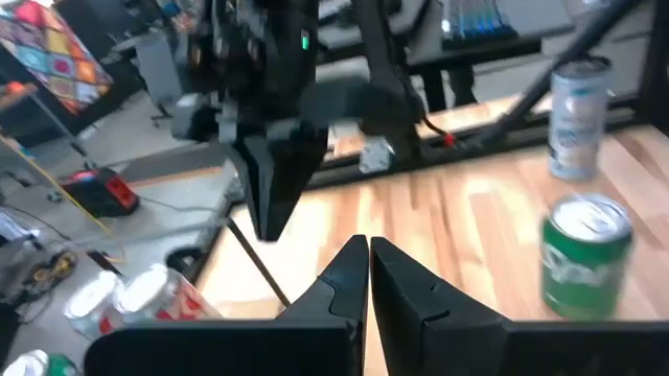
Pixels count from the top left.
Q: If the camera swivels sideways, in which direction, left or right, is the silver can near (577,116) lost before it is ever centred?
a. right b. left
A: b. left
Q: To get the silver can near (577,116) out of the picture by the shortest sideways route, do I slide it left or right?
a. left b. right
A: b. right
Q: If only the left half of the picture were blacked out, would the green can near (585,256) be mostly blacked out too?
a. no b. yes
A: a. no
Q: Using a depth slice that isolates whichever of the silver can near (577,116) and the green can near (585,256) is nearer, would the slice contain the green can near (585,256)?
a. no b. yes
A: b. yes
